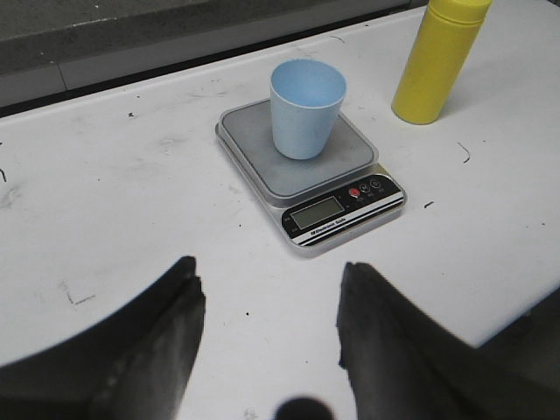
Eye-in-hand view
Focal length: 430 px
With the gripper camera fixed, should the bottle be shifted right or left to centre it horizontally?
Left.
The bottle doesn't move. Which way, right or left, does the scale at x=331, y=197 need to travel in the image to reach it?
Right.
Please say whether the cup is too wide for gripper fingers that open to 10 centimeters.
No.
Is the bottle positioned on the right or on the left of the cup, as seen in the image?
Right.
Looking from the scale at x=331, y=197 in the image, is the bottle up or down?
Up.
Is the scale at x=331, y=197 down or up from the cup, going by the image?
Down.
